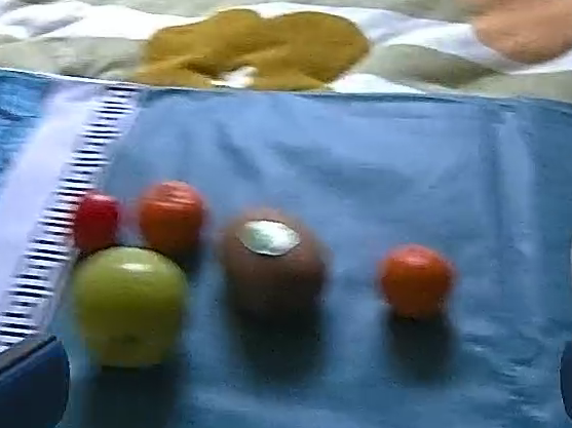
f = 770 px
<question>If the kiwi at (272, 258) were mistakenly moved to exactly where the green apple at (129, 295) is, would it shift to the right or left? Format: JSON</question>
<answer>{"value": "left"}</answer>
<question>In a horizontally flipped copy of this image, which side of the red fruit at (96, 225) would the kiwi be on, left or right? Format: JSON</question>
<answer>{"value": "left"}</answer>
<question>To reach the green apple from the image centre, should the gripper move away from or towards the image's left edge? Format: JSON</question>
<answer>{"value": "towards"}</answer>
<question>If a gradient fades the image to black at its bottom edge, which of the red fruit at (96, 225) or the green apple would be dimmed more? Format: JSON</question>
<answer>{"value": "the green apple"}</answer>
